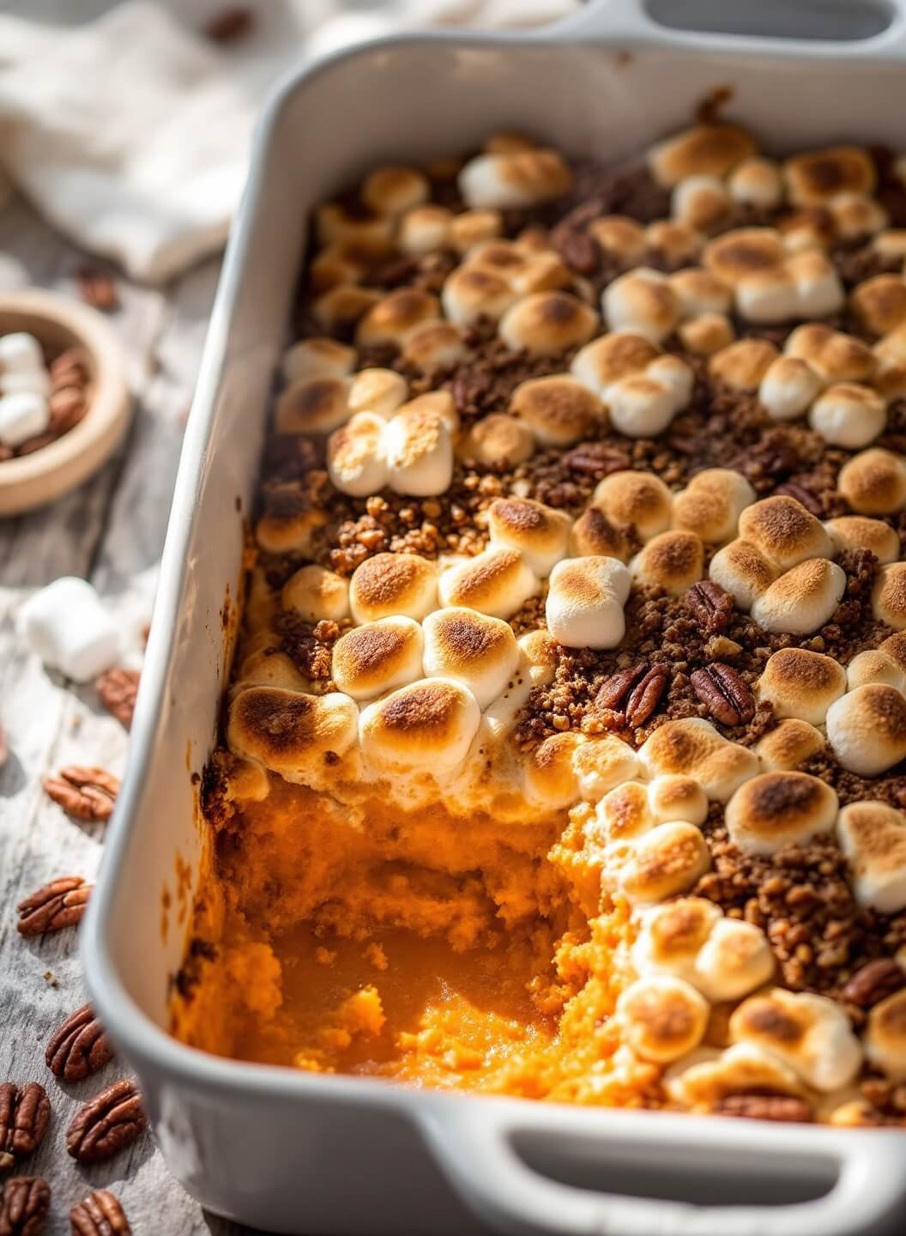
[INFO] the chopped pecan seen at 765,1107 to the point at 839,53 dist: 36 centimeters
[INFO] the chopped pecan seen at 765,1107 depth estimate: 53 centimeters
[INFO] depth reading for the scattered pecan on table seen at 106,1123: 60 centimeters
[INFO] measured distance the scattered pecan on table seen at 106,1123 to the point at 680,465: 25 centimeters
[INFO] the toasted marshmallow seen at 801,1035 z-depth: 54 centimeters
